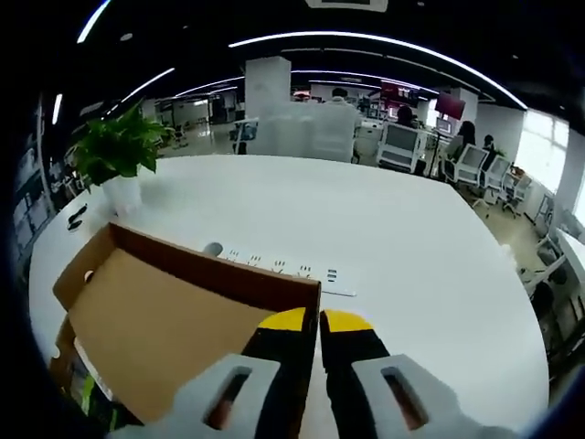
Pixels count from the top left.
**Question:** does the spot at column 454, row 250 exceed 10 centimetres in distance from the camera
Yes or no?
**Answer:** Yes

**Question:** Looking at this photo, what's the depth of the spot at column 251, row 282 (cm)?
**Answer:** About 13.6 centimetres from the camera.

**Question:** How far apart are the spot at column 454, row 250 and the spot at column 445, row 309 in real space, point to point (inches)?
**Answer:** My estimate is 5.6 inches.

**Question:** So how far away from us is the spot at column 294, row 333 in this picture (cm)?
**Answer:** 7.8 centimetres from the camera.

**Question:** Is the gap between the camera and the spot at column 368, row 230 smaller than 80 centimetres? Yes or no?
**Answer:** Yes

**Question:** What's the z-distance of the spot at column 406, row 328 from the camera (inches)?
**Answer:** Around 7.6 inches.

